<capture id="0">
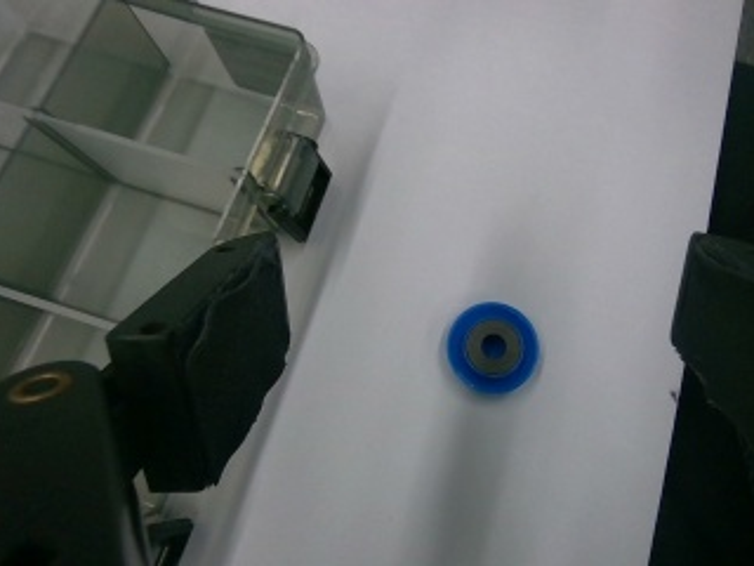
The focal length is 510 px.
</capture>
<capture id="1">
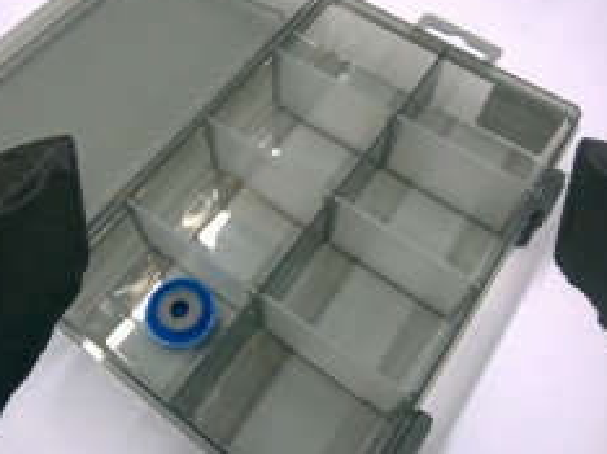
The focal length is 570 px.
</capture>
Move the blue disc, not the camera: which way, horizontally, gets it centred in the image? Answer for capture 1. right
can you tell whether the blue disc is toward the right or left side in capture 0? right
